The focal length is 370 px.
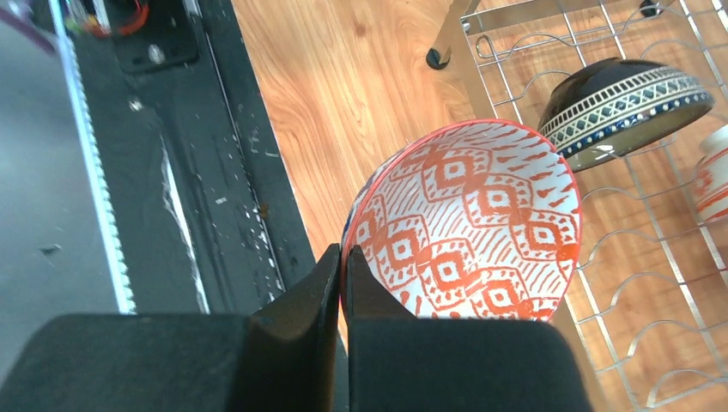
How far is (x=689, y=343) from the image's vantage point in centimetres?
33.8

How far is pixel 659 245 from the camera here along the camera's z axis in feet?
1.167

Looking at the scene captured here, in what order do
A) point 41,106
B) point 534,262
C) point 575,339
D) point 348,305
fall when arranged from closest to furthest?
1. point 348,305
2. point 534,262
3. point 575,339
4. point 41,106

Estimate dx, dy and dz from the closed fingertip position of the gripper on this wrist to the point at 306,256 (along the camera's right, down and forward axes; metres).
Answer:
(-0.043, 0.027, 0.180)

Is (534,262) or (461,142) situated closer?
(461,142)

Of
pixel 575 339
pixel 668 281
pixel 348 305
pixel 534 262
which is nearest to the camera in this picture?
pixel 348 305

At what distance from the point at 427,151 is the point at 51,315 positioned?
0.325 m

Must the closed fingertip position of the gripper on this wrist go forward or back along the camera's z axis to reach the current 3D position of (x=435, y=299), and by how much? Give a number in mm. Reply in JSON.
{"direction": "forward", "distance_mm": 44}

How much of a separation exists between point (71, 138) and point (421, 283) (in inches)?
12.97

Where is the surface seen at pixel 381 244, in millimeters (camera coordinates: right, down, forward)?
(10, 19, 175)

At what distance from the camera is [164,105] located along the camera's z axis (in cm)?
33.6

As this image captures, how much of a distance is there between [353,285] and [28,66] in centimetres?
40.6

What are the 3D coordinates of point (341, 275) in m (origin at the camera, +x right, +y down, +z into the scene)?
(-0.006, 0.023, 0.120)

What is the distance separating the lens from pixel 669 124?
0.801 feet

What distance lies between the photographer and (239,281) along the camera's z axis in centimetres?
31.3

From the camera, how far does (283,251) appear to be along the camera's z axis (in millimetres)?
327

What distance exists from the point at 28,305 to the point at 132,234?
92 mm

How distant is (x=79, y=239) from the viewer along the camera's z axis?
1.004ft

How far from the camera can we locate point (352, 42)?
1.216 ft

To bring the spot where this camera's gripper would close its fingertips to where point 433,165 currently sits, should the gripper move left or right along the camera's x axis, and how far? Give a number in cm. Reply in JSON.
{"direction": "right", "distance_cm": 3.9}

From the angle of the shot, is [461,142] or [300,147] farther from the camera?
[300,147]

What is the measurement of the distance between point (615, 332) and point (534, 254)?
0.744ft

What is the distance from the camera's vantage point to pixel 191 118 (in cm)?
33.8

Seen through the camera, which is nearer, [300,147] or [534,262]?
[534,262]

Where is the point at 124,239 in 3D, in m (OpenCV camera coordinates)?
(-0.199, 0.030, 0.308)

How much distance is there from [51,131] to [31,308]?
5.91 inches

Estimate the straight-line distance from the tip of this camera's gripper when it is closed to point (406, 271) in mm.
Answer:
50
